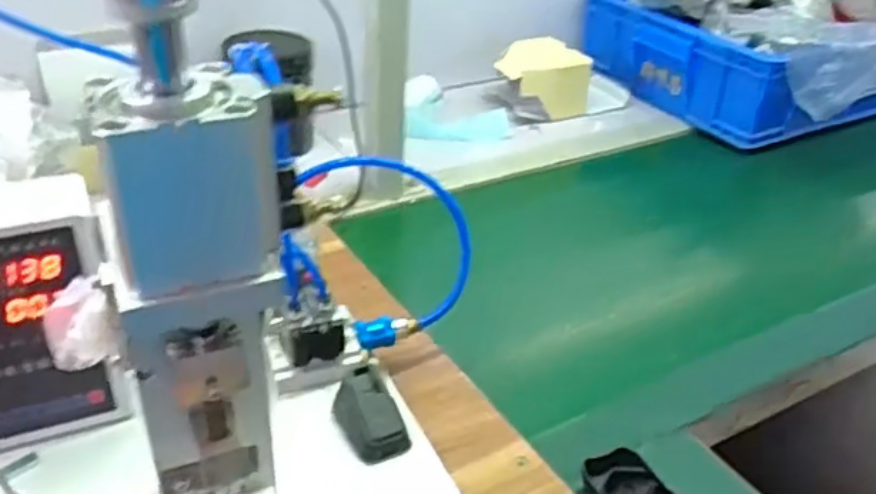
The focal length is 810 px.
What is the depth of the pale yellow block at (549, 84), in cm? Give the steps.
Edges: (493, 66), (592, 66)
True size ≈ 15.2 cm
Size in pixels = 592 − 493 = 99 px
Distance from the camera = focal length × true size ÷ size in pixels = 810 × 15.2 ÷ 99 = 124.4 cm
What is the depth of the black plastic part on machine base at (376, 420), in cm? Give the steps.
Edges: (347, 375), (391, 457)
True size ≈ 6.9 cm
Size in pixels = √((391 − 347)² + (457 − 375)²) = 93 px
Distance from the camera = focal length × true size ÷ size in pixels = 810 × 6.9 ÷ 93 = 60.1 cm
